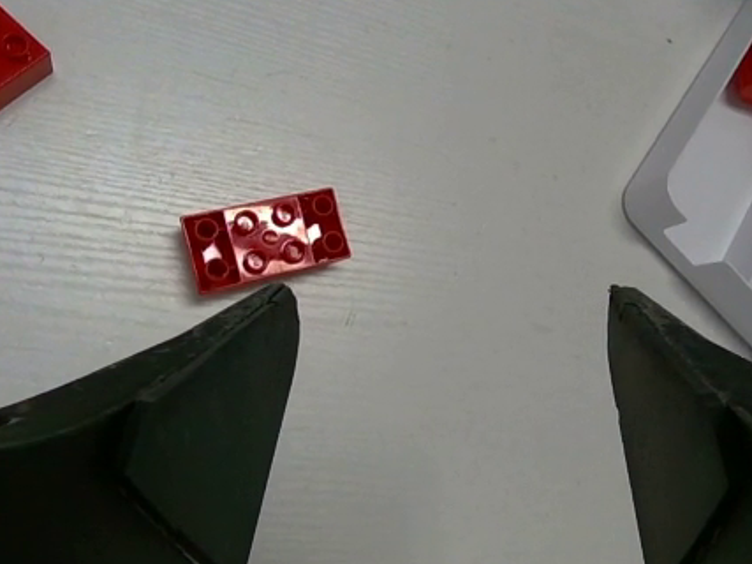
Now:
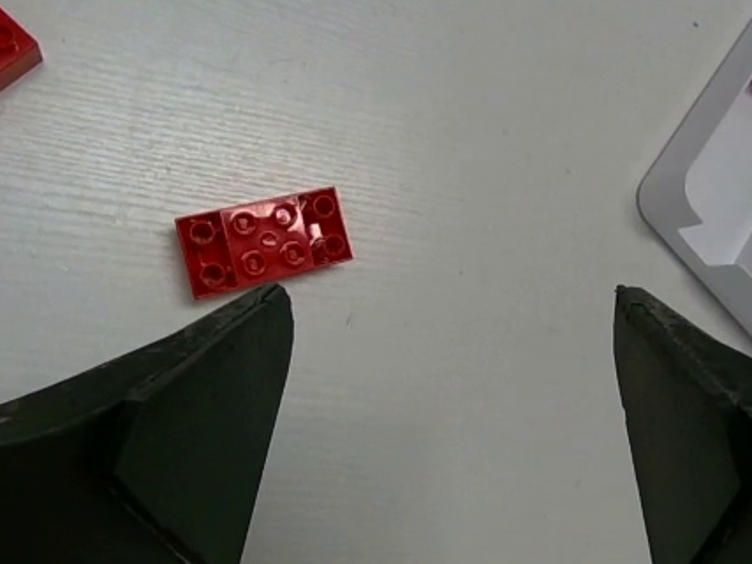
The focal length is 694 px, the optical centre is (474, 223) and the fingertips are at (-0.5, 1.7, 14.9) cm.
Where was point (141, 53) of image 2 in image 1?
[147, 66]
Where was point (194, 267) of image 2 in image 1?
[199, 264]
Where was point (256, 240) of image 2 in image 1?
[258, 239]
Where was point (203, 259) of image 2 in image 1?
[207, 257]
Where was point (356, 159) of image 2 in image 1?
[352, 165]
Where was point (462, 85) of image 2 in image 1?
[450, 96]
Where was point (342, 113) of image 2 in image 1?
[337, 122]
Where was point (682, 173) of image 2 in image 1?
[664, 175]
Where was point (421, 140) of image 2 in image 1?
[414, 147]
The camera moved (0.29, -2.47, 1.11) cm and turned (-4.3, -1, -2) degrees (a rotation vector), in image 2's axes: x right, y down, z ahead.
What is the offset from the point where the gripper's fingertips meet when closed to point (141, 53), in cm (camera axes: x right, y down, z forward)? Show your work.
Same point in image 1: (147, 66)
Lens distortion: small
With the camera's turn undone = (147, 66) rotated by (4.3, 1, 2) degrees = (162, 0)
Shift in y = 0 - 53 = -53 px
Pixels from centre = 0 - 223 = -223 px
Depth = (focal length * move down - pixels from centre * move ahead) / shift = (694 * (-2.47) - (-223) * 1.11) / (-53) = (-1714.18 - (-247.53)) / (-53) = -1466.65 / (-53) = 27.7 cm
Right of the camera = (x - centre x) * depth / focal length = (141 - 474) * 27.7 / 694 = -13.3 cm
Down from the camera = (y - centre y) * depth / focal length = (53 - 223) * 27.7 / 694 = -6.8 cm
From the fingertips = (right, down, depth) - fingertips = (-13.3, -6.8, 27.7) - (-0.5, 1.7, 14.9) = (-12.8, -8.5, 12.8) cm
Is that point where the fingertips would close? no
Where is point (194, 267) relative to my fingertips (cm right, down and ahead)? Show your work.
Same point in image 1: (199, 264)
Lens distortion: small
With the camera's turn undone = (199, 264) rotated by (4.3, 1, 2) degrees = (213, 202)
Shift in y = 202 - 267 = -65 px
Pixels from centre = 202 - 223 = -21 px
Depth = (focal length * move down - pixels from centre * move ahead) / shift = (694 * (-2.47) - (-21) * 1.11) / (-65) = (-1714.18 - (-23.31)) / (-65) = -1690.87 / (-65) = 26.0 cm
Right of the camera = (x - centre x) * depth / focal length = (194 - 474) * 26.0 / 694 = -10.5 cm
Down from the camera = (y - centre y) * depth / focal length = (267 - 223) * 26.0 / 694 = 1.6 cm
From the fingertips = (right, down, depth) - fingertips = (-10.5, 1.6, 26.0) - (-0.5, 1.7, 14.9) = (-10.0, -0.1, 11.1) cm
Is that point where the fingertips would close? no
